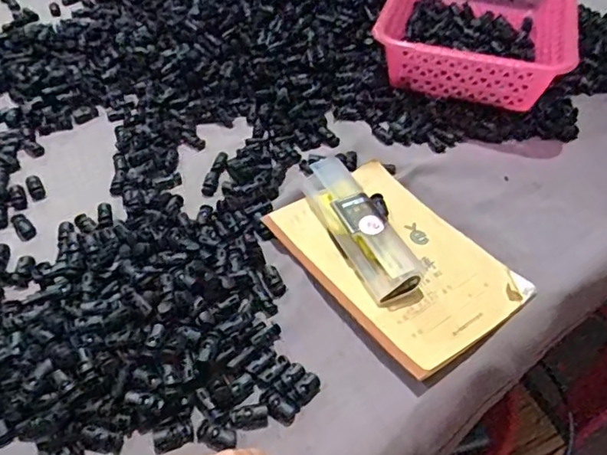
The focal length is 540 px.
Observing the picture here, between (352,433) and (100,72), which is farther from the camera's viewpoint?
(100,72)

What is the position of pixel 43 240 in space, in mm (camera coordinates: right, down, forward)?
(-236, 12, 489)

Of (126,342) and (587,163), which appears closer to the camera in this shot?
(126,342)

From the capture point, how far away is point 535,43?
68.5 centimetres

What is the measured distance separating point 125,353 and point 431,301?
24.8cm

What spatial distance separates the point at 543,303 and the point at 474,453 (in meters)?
0.21

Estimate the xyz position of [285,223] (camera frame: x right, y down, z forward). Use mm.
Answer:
(-17, -4, 511)

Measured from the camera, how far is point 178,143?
59.0 cm

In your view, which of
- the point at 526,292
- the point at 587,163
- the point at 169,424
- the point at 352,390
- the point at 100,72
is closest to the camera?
the point at 169,424

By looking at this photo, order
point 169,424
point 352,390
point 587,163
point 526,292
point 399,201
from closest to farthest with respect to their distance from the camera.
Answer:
point 169,424 → point 352,390 → point 526,292 → point 399,201 → point 587,163

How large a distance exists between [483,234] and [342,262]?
13.9 centimetres

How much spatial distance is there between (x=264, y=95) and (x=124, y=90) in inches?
6.67

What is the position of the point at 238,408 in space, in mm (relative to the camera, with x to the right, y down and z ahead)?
(-46, 130, 386)

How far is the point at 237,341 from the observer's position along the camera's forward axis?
0.41 meters

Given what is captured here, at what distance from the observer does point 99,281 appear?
0.44 metres

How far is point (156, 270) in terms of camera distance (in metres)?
0.44

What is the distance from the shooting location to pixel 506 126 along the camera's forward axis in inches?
24.28

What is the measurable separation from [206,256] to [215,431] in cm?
14.6

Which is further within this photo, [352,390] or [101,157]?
[101,157]

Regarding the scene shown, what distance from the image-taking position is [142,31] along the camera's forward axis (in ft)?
2.28

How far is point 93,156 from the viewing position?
1.870 ft

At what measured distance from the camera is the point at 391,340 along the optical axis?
1.390 feet

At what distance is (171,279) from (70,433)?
0.13m
